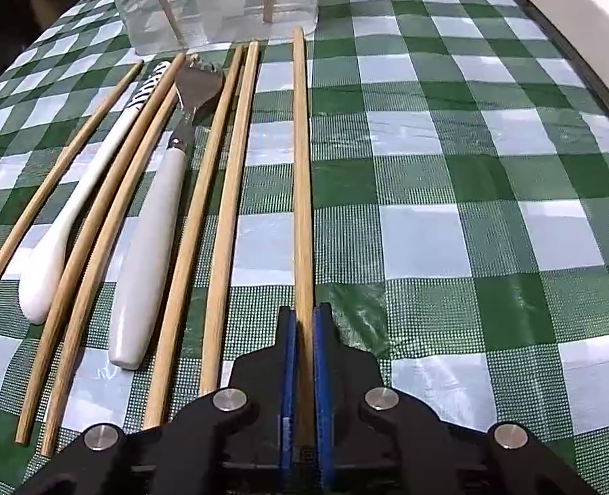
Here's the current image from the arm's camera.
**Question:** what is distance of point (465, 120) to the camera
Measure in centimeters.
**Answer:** Roughly 18.1 cm from the viewpoint.

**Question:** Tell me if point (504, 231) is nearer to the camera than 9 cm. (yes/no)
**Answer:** no

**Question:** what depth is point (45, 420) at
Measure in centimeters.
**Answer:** Its depth is about 11.4 cm.

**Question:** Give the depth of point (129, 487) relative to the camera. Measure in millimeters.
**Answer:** Point (129, 487) sits about 64 mm away.

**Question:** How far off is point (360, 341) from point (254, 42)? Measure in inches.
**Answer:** Just about 7.9 in.

